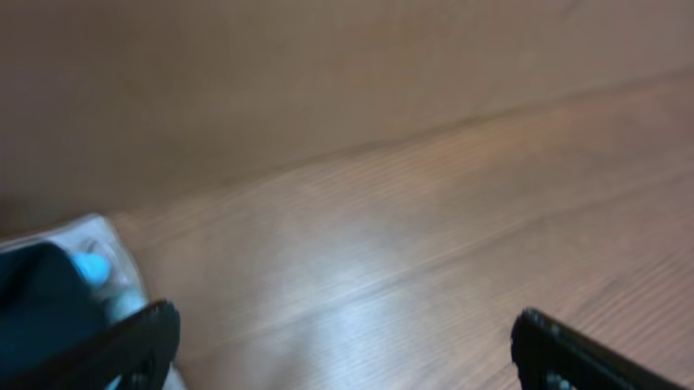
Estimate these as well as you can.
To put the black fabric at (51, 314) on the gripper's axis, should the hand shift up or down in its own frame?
down

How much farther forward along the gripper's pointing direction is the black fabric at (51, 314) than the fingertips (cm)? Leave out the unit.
8.9

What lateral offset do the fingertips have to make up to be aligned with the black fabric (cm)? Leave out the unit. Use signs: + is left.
18.2

